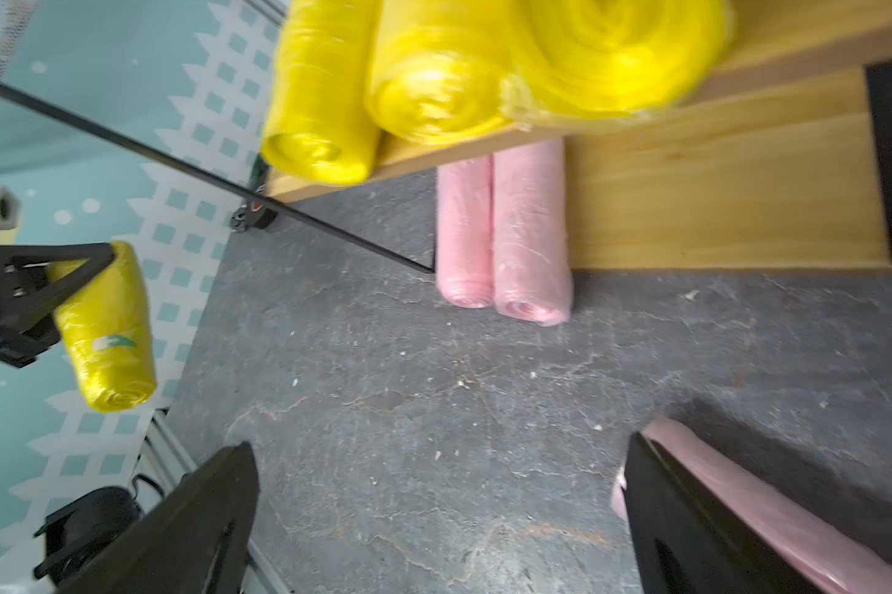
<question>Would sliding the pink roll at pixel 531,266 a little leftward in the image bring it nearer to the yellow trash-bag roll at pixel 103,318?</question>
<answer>yes</answer>
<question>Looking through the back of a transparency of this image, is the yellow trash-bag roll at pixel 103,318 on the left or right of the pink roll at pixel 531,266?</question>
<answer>right</answer>
